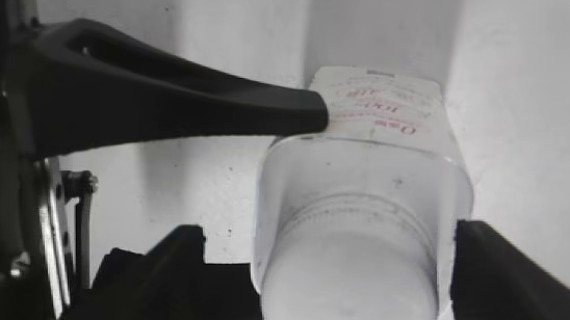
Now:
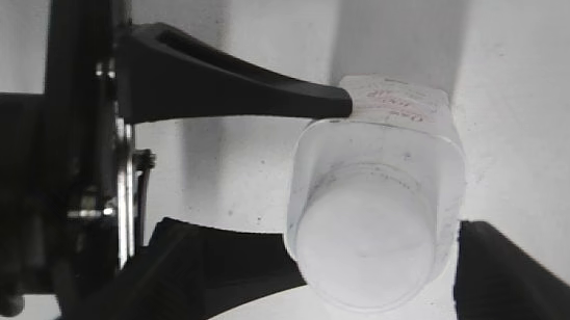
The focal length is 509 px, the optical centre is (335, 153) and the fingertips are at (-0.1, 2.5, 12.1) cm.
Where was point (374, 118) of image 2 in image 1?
[357, 133]
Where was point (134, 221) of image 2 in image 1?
[69, 263]
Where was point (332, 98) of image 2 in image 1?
[301, 108]
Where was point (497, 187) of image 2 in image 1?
[494, 191]
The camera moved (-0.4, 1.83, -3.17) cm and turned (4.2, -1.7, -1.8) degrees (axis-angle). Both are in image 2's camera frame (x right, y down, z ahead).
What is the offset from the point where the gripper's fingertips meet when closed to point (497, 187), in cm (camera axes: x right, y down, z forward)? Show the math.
In image 1: (494, 191)
Lens distortion: small
With the camera's turn undone = (494, 191) rotated by (-4.2, 1.7, 1.8) degrees = (510, 235)
Parallax in y = 235 − 187 = 48 px
Pixels from centre = 235 − 153 = 82 px
Depth = (focal length × move down − pixels from centre × move ahead) / parallax = (509 × 1.83 − 82 × (-3.17)) / 48 = (931.47 − (-259.94)) / 48 = 1191.41 / 48 = 24.8 cm
Right of the camera = (x − centre x) × depth / focal length = (497 − 335) × 24.8 / 509 = 7.9 cm
Down from the camera = (y − centre y) × depth / focal length = (187 − 153) × 24.8 / 509 = 1.7 cm
From the fingertips = (right, down, depth) − fingertips = (7.9, 1.7, 24.8) − (-0.1, 2.5, 12.1) = (8.0, -0.8, 12.7) cm
Between the fingers? no
